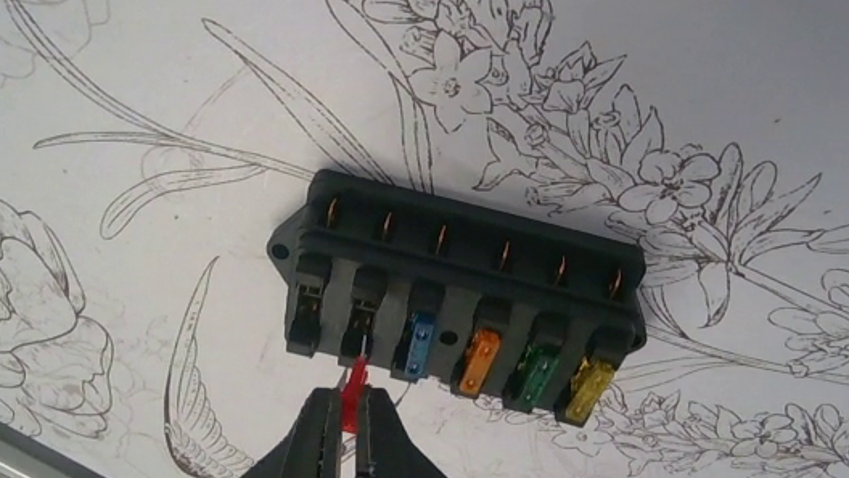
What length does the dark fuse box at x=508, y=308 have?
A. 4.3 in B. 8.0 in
A. 4.3 in

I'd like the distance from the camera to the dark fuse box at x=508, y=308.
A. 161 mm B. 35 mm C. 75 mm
A. 161 mm

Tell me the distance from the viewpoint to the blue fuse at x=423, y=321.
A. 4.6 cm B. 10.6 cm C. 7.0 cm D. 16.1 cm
D. 16.1 cm

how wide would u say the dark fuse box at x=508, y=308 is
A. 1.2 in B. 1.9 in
B. 1.9 in

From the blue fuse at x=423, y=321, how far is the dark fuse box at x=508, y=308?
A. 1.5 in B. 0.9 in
B. 0.9 in

